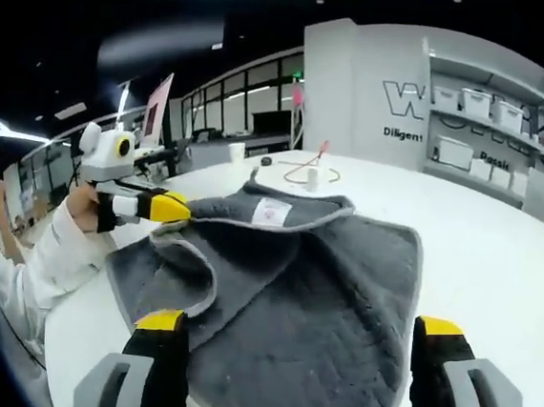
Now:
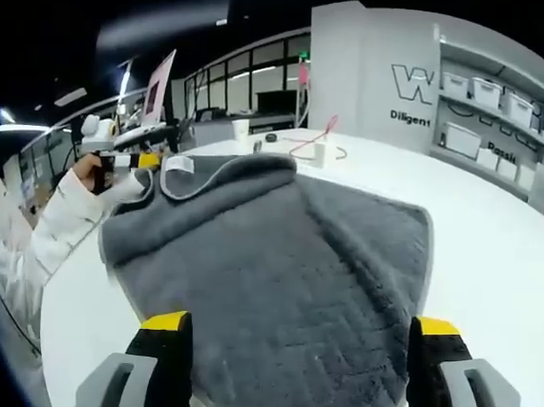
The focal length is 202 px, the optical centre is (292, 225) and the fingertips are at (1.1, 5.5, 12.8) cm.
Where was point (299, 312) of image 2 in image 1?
[294, 331]
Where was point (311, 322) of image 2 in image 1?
[306, 340]
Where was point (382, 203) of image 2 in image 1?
[372, 225]
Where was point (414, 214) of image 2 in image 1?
[404, 235]
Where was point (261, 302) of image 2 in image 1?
[259, 324]
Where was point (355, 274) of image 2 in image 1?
[346, 296]
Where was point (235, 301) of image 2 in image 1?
[234, 325]
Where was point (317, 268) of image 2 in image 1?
[310, 291]
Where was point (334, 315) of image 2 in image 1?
[327, 334]
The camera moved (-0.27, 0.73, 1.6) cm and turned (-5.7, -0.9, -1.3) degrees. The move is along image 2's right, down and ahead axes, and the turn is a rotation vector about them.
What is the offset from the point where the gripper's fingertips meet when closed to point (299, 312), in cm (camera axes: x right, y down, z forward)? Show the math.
In image 1: (294, 331)
Lens distortion: too large to triangulate
Depth by eye ≈ 14.3 cm
Right of the camera ≈ 0.5 cm
Down from the camera ≈ 6.6 cm
Offset = (right, down, depth) − fingertips = (0.5, 6.6, 14.3) − (1.1, 5.5, 12.8) = (-0.6, 1.1, 1.5) cm
If I closed now, would that point be between the fingertips? no
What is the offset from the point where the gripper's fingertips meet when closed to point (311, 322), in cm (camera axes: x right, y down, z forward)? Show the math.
In image 1: (306, 340)
Lens distortion: too large to triangulate
Depth by eye ≈ 13.5 cm
Right of the camera ≈ 1.4 cm
Down from the camera ≈ 7.1 cm
Offset = (right, down, depth) − fingertips = (1.4, 7.1, 13.5) − (1.1, 5.5, 12.8) = (0.3, 1.6, 0.7) cm
If I closed now, would that point be between the fingertips? maybe
